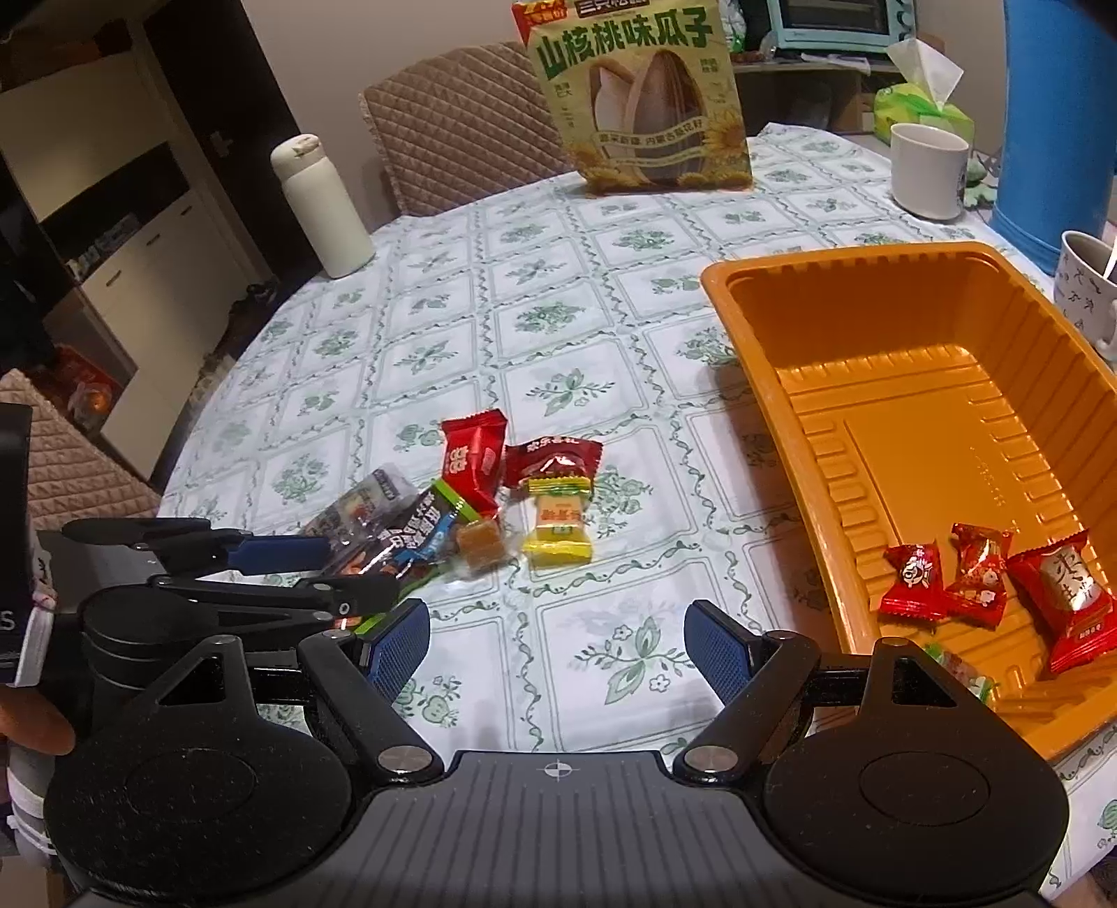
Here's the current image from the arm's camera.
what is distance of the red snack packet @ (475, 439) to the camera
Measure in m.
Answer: about 0.275 meters
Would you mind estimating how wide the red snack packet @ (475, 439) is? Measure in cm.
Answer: about 3.1 centimeters
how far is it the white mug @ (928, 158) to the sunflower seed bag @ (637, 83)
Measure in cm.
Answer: about 28.5 centimeters
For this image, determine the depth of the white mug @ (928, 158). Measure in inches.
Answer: about 12.4 inches
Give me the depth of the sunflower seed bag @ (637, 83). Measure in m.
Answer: about 0.387 meters
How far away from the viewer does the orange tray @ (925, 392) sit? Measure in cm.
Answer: about 25.1 centimeters
